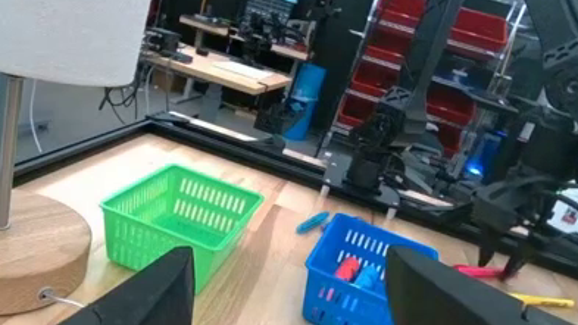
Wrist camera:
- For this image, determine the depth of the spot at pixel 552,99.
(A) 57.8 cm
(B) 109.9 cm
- (A)
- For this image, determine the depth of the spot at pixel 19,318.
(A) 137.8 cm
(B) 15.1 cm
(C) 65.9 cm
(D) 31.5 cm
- (D)
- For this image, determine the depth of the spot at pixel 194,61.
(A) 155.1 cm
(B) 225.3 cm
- (B)
